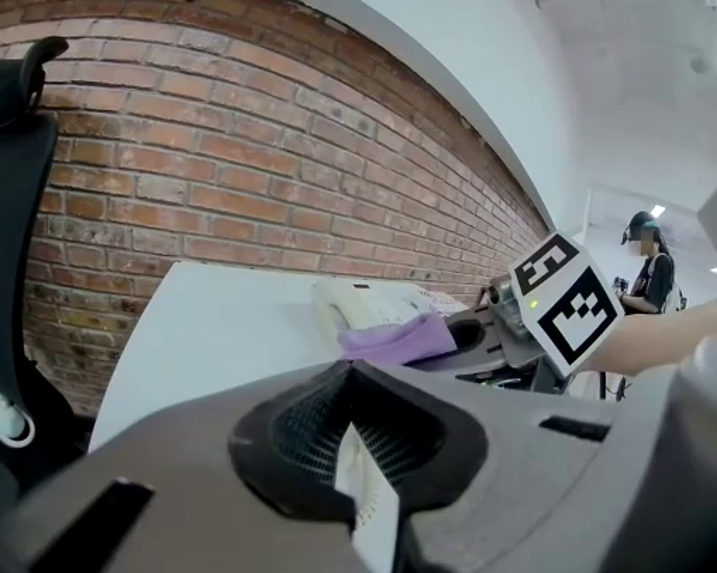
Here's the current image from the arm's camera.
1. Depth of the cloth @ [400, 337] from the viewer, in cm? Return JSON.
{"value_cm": 19.7}
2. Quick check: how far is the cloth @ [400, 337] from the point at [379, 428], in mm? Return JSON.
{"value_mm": 114}
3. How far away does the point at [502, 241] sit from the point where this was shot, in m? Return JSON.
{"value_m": 1.236}
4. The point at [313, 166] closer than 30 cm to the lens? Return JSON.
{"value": false}
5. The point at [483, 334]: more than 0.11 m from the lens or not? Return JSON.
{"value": true}
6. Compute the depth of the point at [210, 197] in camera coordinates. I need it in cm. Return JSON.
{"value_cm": 38.5}
